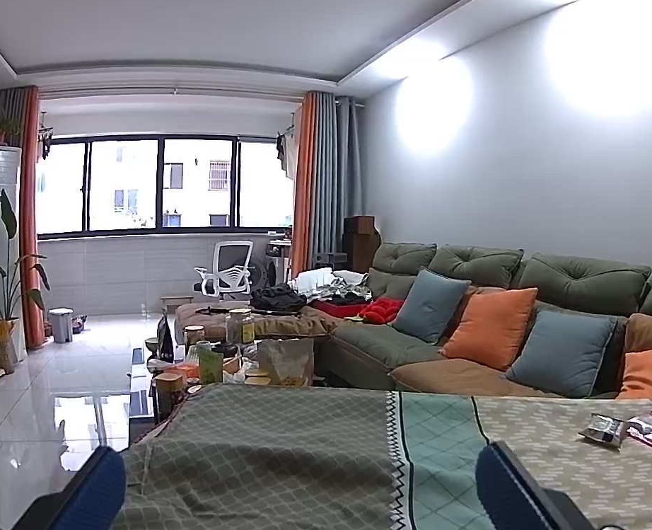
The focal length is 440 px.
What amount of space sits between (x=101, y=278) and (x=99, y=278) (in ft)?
0.08

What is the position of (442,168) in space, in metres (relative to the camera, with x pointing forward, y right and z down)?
(2.938, 0.810, -0.686)

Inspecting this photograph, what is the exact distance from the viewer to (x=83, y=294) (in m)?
4.12

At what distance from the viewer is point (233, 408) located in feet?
1.33

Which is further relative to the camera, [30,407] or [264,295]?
[264,295]

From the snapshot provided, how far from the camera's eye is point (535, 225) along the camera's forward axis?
6.995 ft

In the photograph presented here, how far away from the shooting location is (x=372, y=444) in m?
0.33

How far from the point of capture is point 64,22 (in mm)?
2075

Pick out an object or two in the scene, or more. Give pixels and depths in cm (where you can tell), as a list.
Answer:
- green sofa [547, 298]: 173.9 cm
- dark wrapper [606, 429]: 34.8 cm
- cluttered coffee table [233, 361]

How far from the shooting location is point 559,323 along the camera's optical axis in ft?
4.94

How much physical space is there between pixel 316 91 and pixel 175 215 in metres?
2.11

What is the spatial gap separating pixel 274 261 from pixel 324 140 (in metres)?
1.49

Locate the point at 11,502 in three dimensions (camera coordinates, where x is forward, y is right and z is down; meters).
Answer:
(1.041, -1.088, 0.779)

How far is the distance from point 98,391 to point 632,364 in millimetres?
2614

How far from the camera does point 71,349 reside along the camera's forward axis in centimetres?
301.3

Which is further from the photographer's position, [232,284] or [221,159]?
[221,159]

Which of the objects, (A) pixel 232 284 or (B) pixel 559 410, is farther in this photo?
(A) pixel 232 284

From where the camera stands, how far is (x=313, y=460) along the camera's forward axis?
0.957 feet
